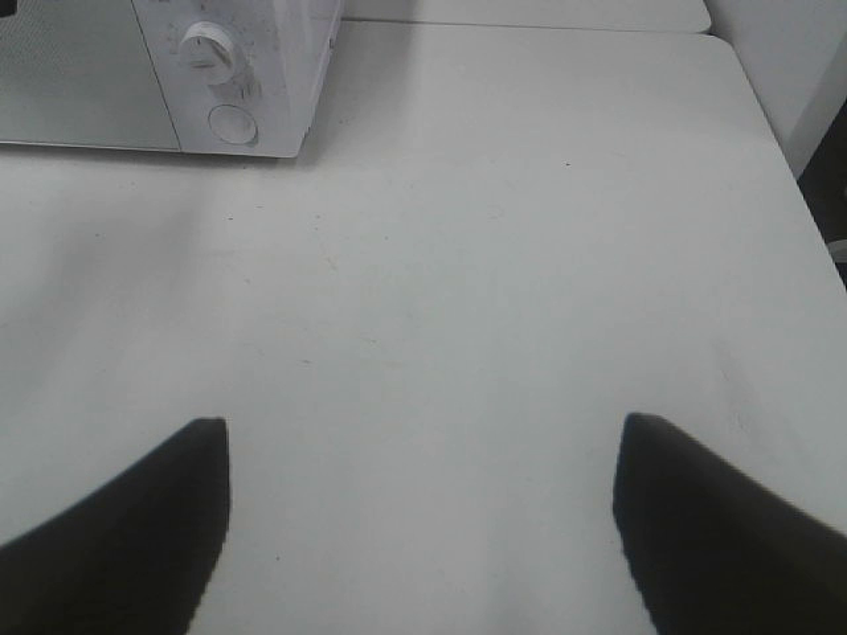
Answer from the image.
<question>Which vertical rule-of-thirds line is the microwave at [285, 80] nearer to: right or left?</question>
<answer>left</answer>
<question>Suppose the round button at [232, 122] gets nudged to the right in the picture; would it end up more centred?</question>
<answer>yes</answer>
